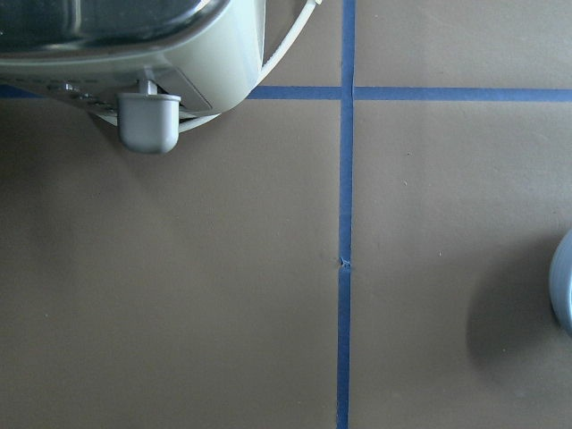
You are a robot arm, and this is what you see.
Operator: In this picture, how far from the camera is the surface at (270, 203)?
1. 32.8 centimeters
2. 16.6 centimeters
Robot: 1
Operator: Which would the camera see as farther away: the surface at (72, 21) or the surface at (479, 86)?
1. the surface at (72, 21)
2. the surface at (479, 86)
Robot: 2
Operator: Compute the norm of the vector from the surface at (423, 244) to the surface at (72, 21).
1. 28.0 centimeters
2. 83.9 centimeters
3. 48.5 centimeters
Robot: 1
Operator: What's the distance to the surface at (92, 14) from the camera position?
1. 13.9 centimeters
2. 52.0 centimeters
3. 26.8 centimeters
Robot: 1
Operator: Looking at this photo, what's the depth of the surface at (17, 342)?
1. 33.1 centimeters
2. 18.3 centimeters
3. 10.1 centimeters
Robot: 1
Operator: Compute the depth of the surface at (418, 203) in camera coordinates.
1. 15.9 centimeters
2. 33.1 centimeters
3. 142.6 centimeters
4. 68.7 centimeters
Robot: 2
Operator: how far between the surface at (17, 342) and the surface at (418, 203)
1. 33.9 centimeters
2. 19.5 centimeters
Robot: 1
